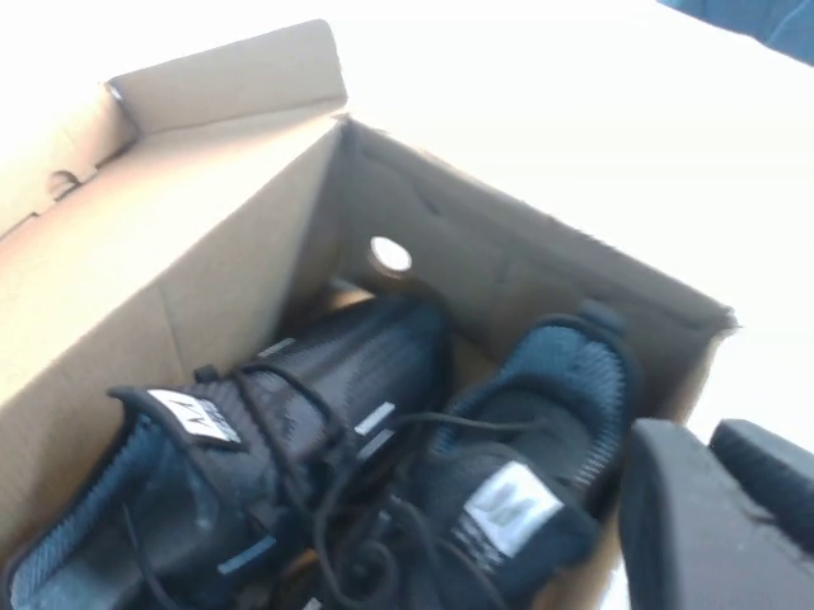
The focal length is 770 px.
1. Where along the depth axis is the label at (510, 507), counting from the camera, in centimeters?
29.3 centimeters
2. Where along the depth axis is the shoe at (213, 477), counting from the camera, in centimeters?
29.2 centimeters
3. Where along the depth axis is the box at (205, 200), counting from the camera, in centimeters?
37.1 centimeters
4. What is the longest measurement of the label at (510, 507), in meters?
0.038 meters
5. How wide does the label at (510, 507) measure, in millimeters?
27 millimeters
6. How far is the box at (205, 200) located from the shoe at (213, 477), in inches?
5.6 inches
